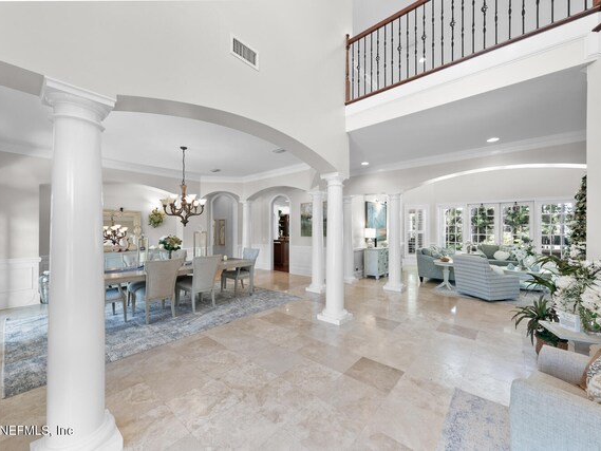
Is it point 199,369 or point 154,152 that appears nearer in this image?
point 199,369

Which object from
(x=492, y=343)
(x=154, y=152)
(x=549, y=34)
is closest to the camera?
(x=549, y=34)

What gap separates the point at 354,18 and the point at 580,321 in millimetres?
5687

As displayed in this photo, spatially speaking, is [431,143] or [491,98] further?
[431,143]

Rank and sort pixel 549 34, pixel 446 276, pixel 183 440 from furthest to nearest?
1. pixel 446 276
2. pixel 549 34
3. pixel 183 440

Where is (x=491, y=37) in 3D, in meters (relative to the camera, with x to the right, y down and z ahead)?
(3.72, -3.67, 5.25)

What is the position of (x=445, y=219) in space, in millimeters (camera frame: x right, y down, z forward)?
(5111, -223, 9482)

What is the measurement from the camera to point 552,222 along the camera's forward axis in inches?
308

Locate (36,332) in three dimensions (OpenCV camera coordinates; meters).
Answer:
(-3.47, 1.40, 3.33)

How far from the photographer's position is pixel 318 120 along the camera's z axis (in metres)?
3.31

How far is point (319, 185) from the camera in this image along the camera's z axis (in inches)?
219

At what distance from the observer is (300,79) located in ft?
10.1

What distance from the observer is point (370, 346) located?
10.1ft

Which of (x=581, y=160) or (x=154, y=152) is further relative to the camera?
(x=154, y=152)

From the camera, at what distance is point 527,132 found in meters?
3.85

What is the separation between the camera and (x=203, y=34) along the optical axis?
6.90 ft

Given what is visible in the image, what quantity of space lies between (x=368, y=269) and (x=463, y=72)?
525cm

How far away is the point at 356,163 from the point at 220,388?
455 centimetres

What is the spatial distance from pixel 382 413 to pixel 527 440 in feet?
2.90

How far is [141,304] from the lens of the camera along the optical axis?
4513mm

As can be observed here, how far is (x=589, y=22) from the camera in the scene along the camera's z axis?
92.0 inches

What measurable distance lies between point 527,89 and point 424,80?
3.22ft

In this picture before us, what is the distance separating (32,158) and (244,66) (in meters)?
4.70
